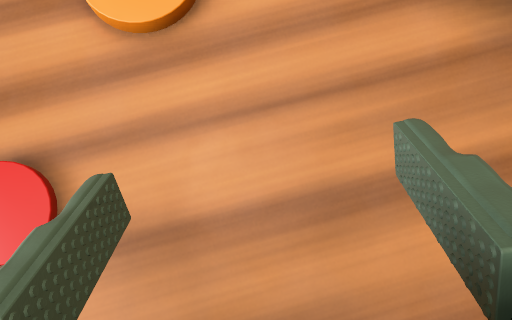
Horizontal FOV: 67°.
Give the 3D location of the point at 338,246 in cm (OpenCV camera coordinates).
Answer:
(4.6, 4.8, 21.4)

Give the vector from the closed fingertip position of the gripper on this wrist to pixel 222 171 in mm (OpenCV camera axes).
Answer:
(-18, 1, 74)

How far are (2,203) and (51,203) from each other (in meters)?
0.025

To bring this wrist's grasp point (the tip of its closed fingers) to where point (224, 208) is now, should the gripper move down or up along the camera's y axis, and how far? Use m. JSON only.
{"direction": "down", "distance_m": 0.022}

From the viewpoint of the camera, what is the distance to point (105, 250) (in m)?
0.133

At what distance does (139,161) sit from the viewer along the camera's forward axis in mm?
220

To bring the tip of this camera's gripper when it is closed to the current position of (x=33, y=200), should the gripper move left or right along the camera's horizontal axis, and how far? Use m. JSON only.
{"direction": "left", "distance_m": 0.118}

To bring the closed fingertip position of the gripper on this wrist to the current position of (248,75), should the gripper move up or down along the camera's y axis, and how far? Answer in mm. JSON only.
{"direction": "up", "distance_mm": 56}

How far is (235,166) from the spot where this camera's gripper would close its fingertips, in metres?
0.075

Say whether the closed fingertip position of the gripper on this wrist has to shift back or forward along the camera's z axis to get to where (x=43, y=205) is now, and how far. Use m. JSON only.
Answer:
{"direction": "forward", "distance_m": 0.060}

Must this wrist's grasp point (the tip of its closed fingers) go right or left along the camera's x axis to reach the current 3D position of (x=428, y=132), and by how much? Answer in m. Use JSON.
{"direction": "right", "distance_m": 0.056}

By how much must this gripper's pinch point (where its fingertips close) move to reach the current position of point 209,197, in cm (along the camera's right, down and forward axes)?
(-2.5, 1.6, 7.1)

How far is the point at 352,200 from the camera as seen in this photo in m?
0.218

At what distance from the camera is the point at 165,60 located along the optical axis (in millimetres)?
231

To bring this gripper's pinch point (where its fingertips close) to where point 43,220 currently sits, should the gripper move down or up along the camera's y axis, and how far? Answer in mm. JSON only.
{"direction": "down", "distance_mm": 27}

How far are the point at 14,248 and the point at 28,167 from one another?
0.142 ft

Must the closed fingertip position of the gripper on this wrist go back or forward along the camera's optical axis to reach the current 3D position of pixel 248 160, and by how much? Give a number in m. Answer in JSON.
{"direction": "forward", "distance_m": 0.075}

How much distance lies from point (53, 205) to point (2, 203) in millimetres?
26

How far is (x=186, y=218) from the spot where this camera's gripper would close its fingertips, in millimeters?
83

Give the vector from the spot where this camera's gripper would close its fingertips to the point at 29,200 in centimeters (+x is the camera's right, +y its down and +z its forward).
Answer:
(-12.0, 1.7, 6.1)
